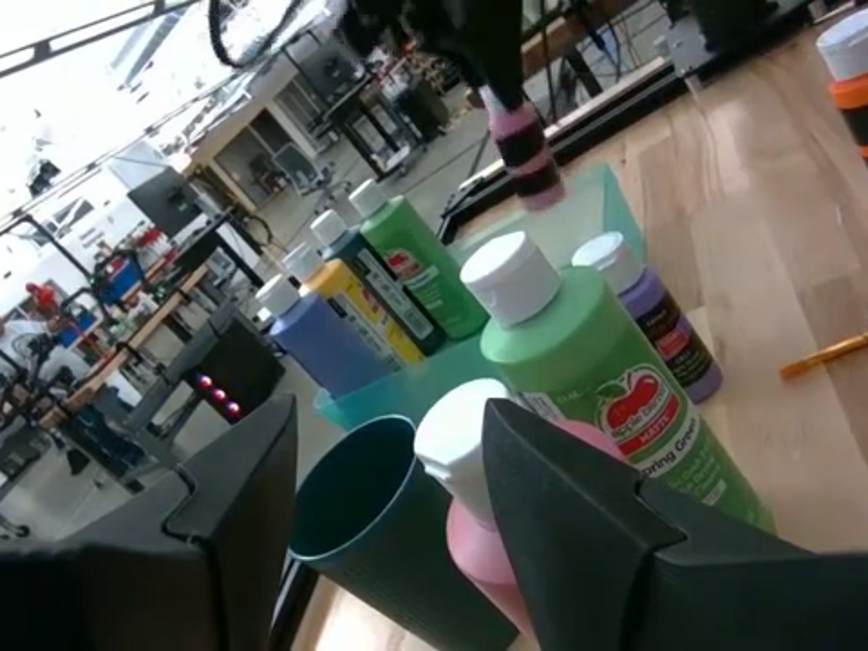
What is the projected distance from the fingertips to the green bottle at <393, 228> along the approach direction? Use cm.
40.1 centimeters.
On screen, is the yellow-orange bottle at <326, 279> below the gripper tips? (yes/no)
No.
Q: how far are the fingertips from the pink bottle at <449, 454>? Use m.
0.022 meters.
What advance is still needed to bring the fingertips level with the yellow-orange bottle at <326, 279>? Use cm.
36.8 centimeters.
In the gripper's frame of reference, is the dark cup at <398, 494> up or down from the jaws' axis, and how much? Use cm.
Down by 8.5 centimeters.
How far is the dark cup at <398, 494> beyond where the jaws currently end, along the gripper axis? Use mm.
101 millimeters.
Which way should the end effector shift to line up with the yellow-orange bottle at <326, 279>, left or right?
Left.
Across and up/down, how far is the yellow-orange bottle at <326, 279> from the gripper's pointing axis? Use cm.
Left by 2.9 centimeters / down by 6.8 centimeters.
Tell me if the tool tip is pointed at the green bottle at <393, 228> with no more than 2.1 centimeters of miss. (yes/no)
No.
